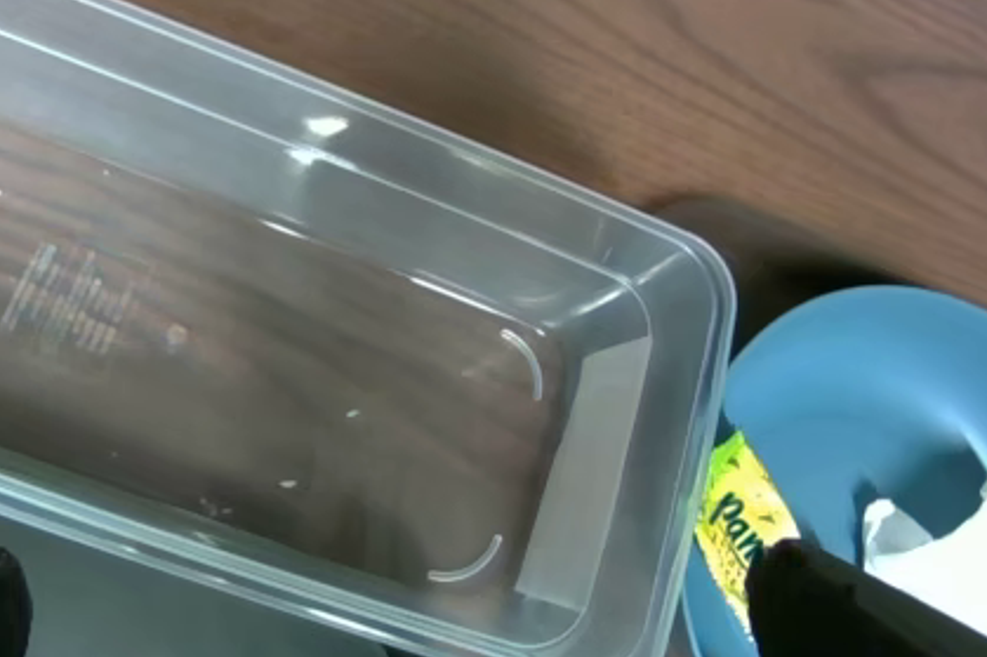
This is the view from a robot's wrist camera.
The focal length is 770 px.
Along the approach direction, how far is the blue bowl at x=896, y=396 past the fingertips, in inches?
around 7.9 in
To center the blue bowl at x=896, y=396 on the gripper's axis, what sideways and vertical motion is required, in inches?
8.4 in to the right, then 3.9 in down
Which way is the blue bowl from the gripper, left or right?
right
